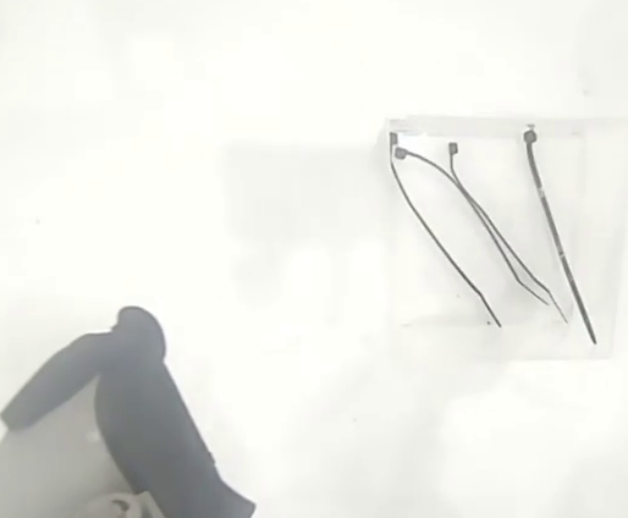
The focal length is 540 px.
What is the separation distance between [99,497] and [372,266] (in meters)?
0.173

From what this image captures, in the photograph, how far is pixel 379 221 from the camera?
0.244 metres

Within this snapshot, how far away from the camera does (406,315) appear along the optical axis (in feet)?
0.817

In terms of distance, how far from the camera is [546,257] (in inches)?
9.30

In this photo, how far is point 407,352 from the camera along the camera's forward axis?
251 mm

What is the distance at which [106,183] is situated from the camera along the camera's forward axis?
25.7cm

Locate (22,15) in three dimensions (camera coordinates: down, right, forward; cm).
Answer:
(-8.4, -9.9, 25.1)

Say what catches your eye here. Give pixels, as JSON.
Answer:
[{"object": "zip ties", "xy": [557, 236]}]

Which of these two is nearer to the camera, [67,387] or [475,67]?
[67,387]

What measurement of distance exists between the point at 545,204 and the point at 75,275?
205 millimetres

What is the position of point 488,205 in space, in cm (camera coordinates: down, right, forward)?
(-2.3, 7.9, 23.7)

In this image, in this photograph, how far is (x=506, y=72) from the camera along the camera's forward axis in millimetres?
228

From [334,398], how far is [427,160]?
11.8cm

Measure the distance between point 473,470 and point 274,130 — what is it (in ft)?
0.608

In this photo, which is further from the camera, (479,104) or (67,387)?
(479,104)

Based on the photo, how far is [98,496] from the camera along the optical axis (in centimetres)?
8.8

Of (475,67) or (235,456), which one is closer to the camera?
(475,67)

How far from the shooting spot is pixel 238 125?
0.246 m
